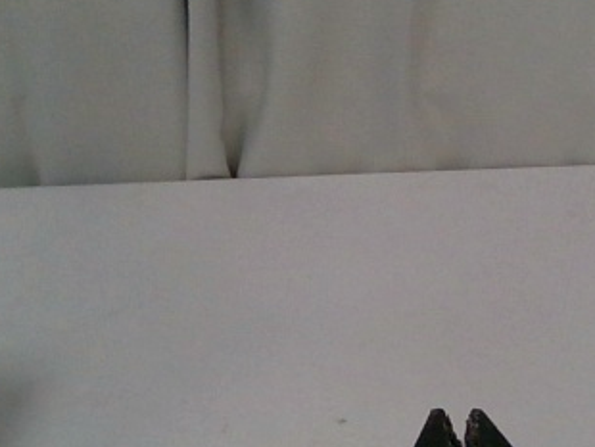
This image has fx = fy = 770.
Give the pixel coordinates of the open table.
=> (528,286)
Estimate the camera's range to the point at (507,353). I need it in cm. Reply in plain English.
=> Somewhere near 38.7 cm.
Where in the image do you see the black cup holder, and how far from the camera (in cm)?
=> This photo doesn't show any black cup holder.
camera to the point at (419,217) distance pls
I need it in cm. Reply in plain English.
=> Depth: 51.2 cm.
